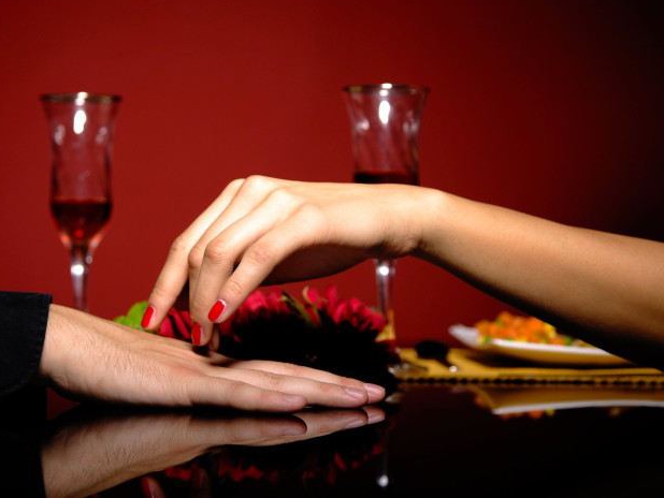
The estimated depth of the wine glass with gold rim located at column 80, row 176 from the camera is 109.7 centimetres.
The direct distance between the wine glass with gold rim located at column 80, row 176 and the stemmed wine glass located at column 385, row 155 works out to 26.1 centimetres.
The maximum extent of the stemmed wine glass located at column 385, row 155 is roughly 21.5 centimetres.
